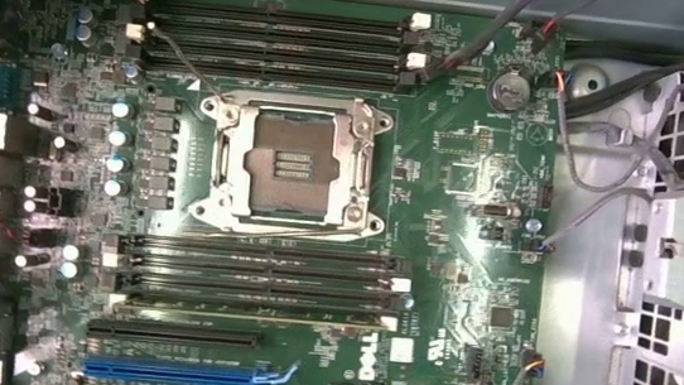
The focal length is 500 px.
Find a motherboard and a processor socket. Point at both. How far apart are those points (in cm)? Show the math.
Motherboard: pixel (270, 217), depth ≈ 26.5 cm
Processor socket: pixel (293, 154), depth ≈ 26.6 cm
Difference across the image ≈ 3.6 cm
Depth difference = 26.6 - 26.5 = 0.1 cm
Total distance = √(difference across the image² + depth difference²) = √(3.6² + 0.1²) = 3.6 cm
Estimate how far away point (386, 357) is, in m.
0.273
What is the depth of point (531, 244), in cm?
26.6
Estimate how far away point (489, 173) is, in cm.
27.2
